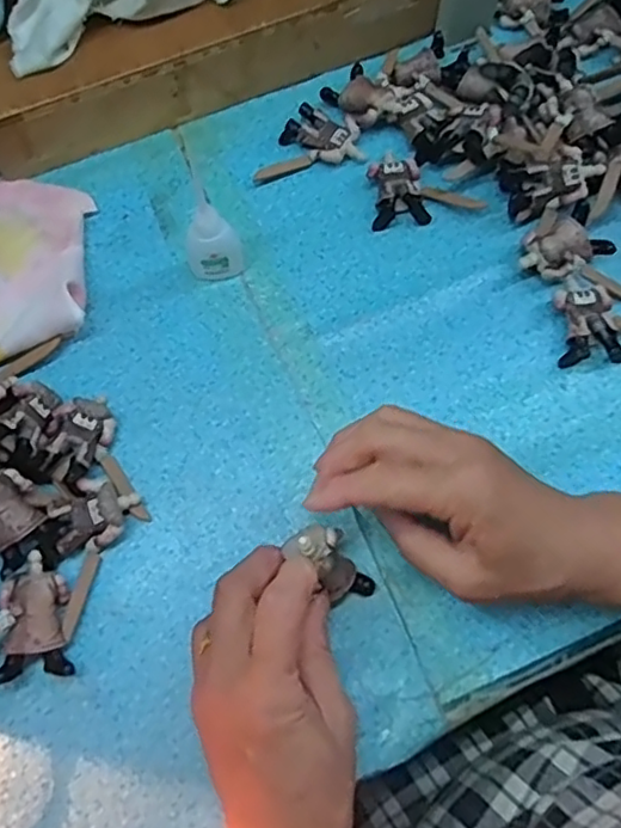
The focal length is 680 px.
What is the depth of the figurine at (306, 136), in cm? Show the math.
Endpoints: (253, 180), (365, 155)
Actual size ≈ 8.2 cm
Size in pixels = √((365 - 253)² + (180 - 155)²) = 115 px
Depth = focal length · actual size / size in pixels = 680 · 8.2 / 115 = 48.5 cm
